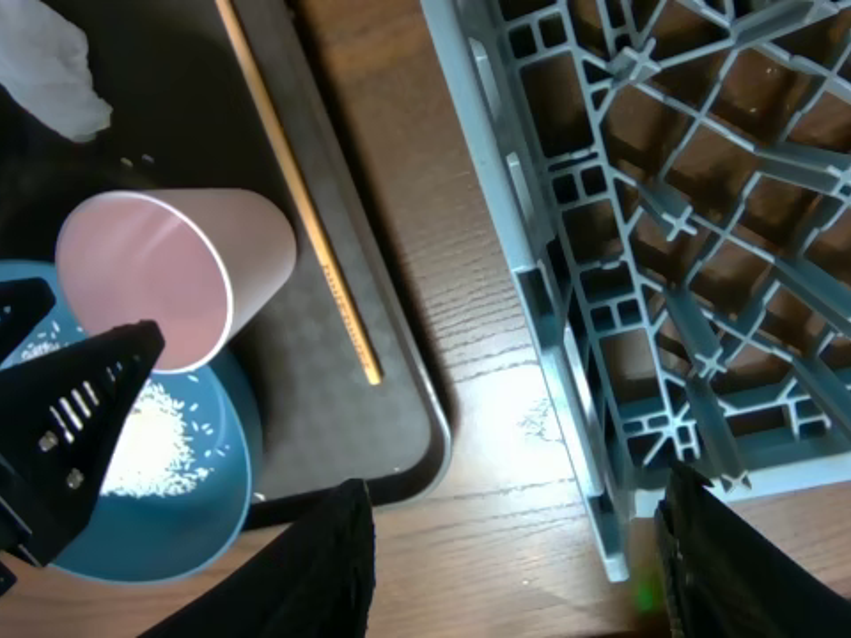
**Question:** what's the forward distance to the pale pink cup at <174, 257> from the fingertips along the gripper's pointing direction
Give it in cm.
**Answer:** It's 15.7 centimeters.

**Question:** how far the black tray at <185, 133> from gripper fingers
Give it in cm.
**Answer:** Distance is 28.8 centimeters.

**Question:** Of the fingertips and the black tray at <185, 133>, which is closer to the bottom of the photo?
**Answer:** The fingertips are closer to the bottom edge than the black tray at <185, 133>.

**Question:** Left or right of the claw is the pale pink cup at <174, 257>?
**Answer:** Left, I think.

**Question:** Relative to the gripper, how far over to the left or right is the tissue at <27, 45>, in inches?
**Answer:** Approximately 9.2 inches to the left.

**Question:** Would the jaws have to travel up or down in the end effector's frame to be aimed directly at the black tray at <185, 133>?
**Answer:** It's up.

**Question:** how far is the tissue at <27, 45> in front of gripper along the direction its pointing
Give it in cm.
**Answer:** 23.4 centimeters from the fingertips.

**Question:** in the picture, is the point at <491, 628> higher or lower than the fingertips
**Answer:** The point at <491, 628> is lower in the picture.

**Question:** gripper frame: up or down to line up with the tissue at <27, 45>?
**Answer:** Shift up.

